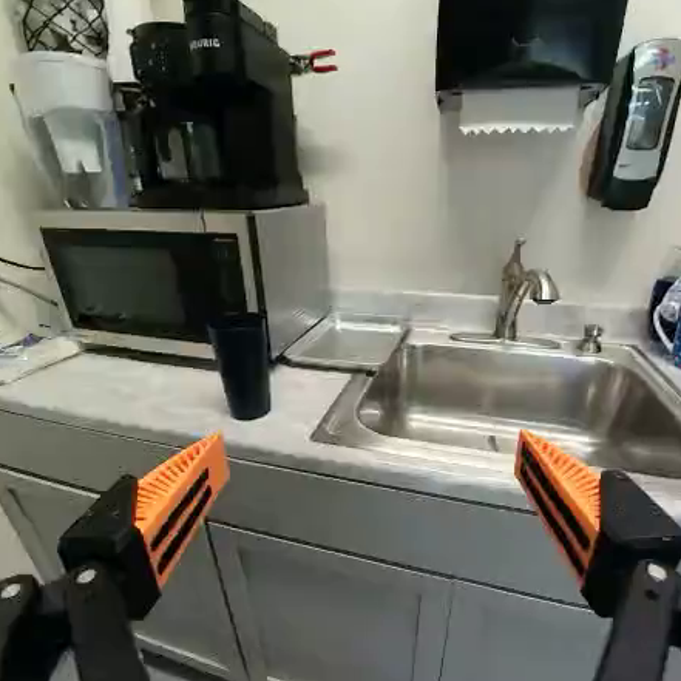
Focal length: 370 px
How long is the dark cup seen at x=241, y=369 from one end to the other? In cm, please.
about 17.6cm
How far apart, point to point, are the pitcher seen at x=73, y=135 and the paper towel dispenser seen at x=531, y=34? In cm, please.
about 84.8cm
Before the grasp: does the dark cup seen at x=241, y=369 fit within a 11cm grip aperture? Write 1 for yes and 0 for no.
1
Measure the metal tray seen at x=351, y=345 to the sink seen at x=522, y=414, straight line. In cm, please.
about 45.9cm
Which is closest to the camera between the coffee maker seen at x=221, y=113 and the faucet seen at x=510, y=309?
the coffee maker
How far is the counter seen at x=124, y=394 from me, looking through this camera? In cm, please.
about 70.3cm
